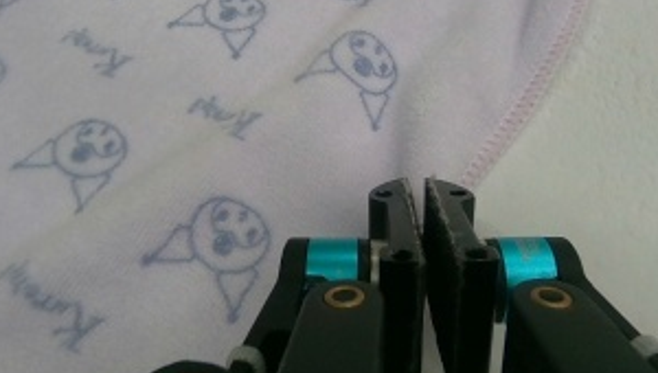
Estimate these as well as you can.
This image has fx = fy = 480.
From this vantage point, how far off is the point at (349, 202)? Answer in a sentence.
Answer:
The range from the camera to the point at (349, 202) is 11.4 centimeters.
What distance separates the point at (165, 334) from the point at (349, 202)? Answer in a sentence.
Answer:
The direct distance between the point at (165, 334) and the point at (349, 202) works out to 4.9 centimeters.
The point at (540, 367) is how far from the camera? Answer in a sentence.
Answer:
Seen from the camera, the point at (540, 367) lies at a depth of 5.9 centimeters.
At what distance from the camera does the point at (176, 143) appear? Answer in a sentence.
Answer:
The point at (176, 143) appears at a camera distance of 13.6 centimeters.
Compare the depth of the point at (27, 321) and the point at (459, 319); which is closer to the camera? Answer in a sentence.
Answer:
Weighing the point at (27, 321) against the point at (459, 319) for camera distance, the nearer is the point at (459, 319).
